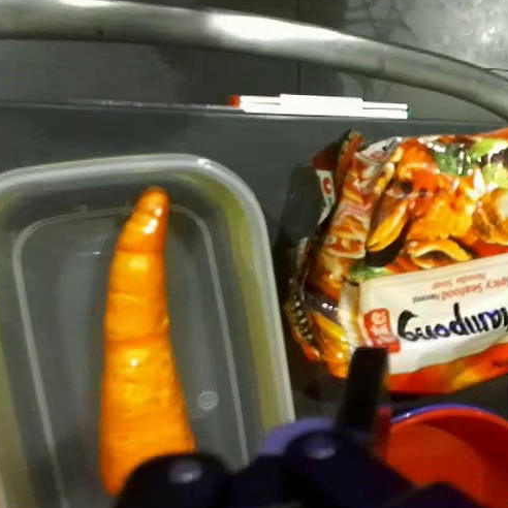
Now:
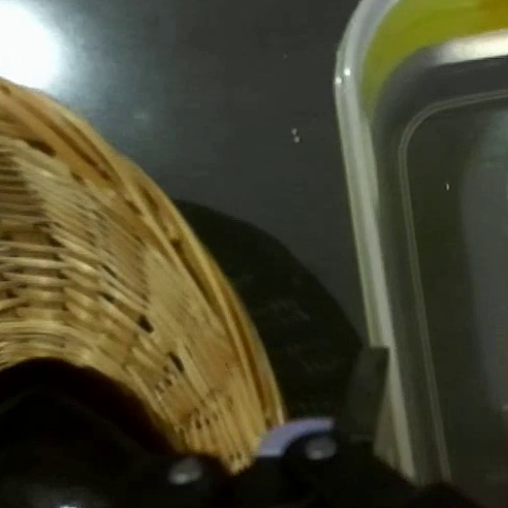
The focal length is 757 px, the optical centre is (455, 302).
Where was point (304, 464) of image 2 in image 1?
on the gripper
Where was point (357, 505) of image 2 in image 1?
on the gripper
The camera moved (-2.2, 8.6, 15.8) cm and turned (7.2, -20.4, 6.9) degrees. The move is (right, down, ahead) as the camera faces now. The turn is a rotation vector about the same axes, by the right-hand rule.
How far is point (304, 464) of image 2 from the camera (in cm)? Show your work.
Match in image 1: it moves with the camera, so can't triangulate
Depth by eye ≈ 11.2 cm
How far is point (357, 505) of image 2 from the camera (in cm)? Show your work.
Match in image 1: it moves with the camera, so can't triangulate
Depth by eye ≈ 10.0 cm
